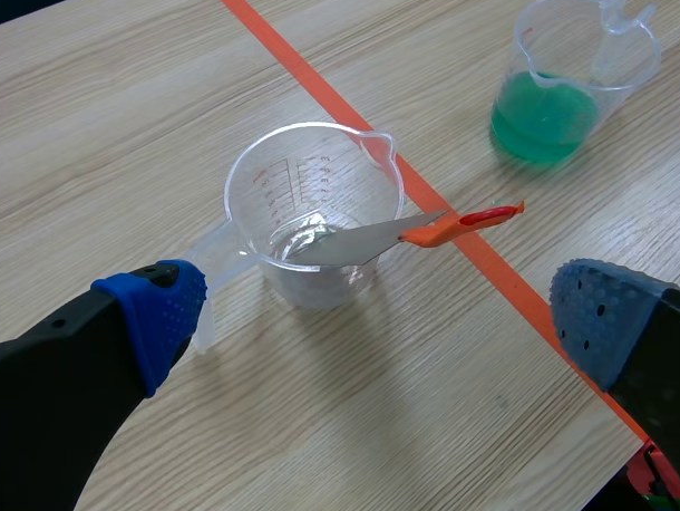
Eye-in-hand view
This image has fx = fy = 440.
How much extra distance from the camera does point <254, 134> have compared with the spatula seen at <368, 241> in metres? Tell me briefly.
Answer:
About 0.141 meters further away.
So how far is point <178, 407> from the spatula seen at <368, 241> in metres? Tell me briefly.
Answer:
0.153 meters or so.
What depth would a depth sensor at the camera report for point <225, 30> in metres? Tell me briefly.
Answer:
Maybe 0.414 meters.
